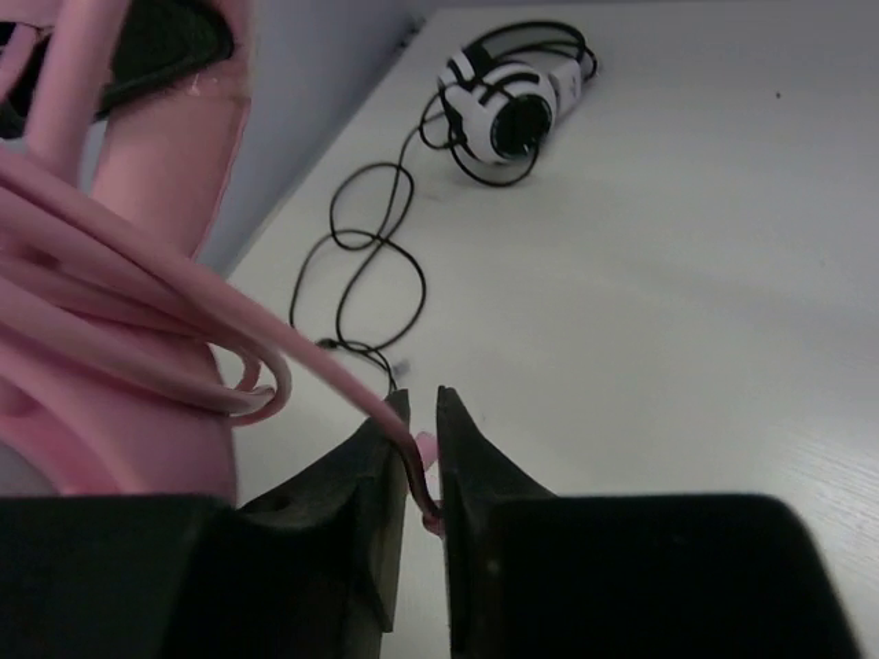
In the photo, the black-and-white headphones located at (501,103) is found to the right of the gripper.
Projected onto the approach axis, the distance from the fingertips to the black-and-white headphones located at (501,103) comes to 39.8 centimetres.
